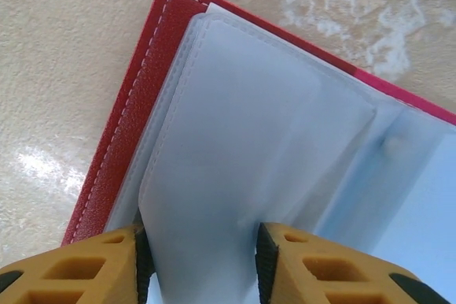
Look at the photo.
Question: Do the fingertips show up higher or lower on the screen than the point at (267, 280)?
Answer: higher

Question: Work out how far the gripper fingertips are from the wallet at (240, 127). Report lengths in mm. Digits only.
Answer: 37

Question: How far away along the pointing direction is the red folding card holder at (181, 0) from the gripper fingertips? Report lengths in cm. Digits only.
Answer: 2.3

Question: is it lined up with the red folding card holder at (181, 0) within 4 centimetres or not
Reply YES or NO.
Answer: NO

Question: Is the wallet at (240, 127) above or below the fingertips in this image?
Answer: above

